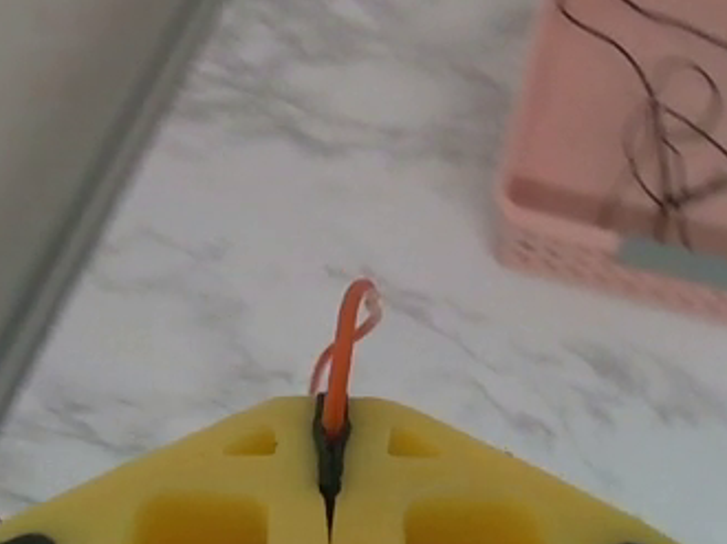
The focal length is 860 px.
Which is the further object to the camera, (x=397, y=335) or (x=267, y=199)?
(x=267, y=199)

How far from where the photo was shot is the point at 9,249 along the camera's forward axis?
54.2 cm

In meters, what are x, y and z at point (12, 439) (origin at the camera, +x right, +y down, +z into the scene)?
(-0.194, 0.092, 0.476)

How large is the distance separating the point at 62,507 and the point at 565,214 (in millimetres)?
478

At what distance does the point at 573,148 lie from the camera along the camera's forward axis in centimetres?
54.2

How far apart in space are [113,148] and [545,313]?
303 mm

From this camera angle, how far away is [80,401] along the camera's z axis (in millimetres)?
484

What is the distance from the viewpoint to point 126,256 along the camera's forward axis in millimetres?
522

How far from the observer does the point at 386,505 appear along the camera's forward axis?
0.073 metres

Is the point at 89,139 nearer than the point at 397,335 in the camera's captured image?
No

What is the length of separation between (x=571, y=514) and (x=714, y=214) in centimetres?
49.1

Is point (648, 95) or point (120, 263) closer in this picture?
point (120, 263)

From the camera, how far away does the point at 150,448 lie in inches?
18.61

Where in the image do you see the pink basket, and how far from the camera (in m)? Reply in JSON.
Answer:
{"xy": [701, 272], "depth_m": 0.420}

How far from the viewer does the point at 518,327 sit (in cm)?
49.9

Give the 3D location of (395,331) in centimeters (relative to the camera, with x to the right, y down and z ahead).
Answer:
(1.8, 3.3, 49.9)

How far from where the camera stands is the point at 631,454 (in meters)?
0.467

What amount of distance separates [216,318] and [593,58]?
301mm

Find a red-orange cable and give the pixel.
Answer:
(349, 338)
